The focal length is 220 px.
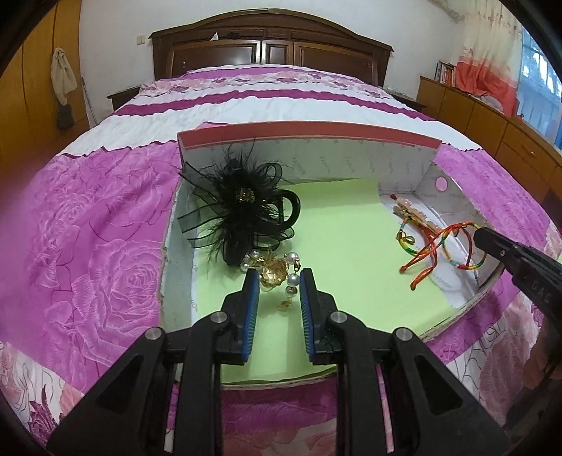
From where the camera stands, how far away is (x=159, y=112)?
52.5 cm

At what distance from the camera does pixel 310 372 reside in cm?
10.4

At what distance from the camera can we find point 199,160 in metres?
0.157

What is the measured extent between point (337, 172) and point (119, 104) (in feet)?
5.850

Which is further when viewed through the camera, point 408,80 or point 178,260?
point 408,80

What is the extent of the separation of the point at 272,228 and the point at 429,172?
20.9 cm

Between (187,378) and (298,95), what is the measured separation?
0.744m

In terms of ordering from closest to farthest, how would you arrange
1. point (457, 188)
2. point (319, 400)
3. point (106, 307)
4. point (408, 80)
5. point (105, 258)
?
1. point (319, 400)
2. point (106, 307)
3. point (105, 258)
4. point (457, 188)
5. point (408, 80)

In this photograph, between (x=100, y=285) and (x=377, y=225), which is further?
(x=377, y=225)

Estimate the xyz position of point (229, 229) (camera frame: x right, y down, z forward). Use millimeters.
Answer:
(-33, 4, 146)

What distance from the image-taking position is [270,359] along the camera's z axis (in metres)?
0.112

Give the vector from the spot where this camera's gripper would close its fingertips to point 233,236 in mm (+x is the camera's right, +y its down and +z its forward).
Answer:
(-31, -26, 16)

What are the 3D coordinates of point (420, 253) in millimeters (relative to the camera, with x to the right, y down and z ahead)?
(132, 28, 167)

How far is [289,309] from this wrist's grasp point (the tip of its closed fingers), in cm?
2.5

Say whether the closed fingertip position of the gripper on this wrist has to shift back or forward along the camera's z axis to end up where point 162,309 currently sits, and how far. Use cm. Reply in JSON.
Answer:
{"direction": "back", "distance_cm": 4.2}

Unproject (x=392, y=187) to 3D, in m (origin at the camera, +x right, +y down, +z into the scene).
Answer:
(0.139, -0.044, 0.232)

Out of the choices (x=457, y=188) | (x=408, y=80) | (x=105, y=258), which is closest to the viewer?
(x=105, y=258)

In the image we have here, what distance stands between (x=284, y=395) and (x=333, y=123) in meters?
0.199

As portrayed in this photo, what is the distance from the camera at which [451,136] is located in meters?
0.558

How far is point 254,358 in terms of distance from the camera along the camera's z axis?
0.111 meters

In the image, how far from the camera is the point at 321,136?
16.8 cm

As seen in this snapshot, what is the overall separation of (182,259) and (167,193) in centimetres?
10.8

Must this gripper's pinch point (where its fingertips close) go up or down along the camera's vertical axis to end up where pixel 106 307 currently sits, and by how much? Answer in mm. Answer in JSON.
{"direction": "down", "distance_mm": 28}

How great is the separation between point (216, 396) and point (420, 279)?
17.3 centimetres

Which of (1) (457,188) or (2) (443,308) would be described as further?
(1) (457,188)

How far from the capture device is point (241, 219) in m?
0.147

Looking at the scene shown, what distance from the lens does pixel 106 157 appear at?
301 mm
